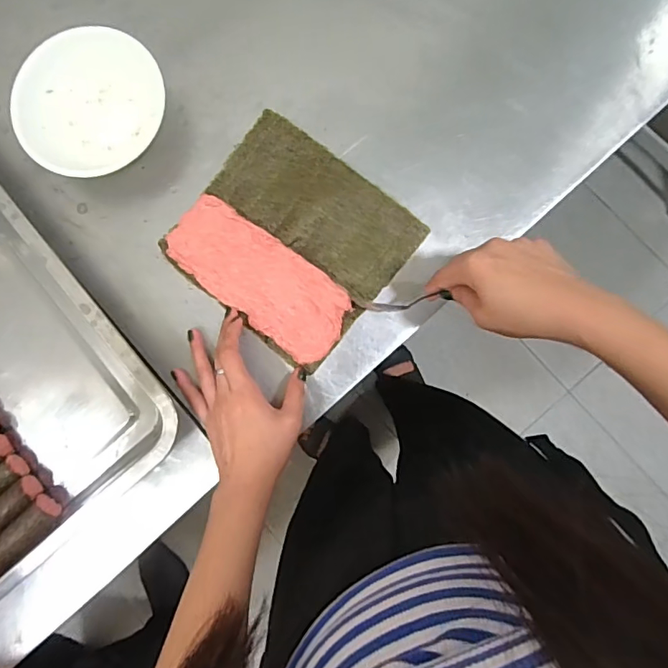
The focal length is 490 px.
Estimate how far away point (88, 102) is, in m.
0.465
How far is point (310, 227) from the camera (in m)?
0.472
